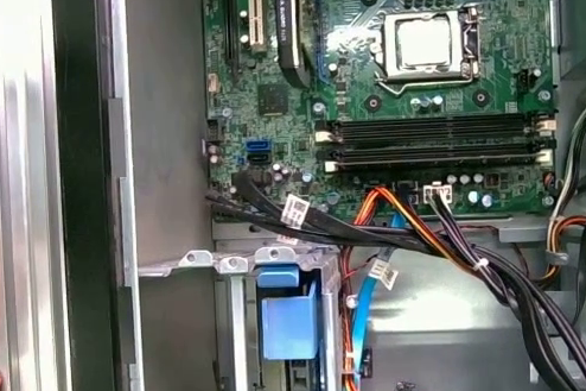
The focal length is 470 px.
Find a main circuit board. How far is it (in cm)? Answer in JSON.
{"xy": [370, 63], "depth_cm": 33.3}
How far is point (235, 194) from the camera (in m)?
0.335
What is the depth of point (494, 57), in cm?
32.7
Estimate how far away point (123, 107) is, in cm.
18.8
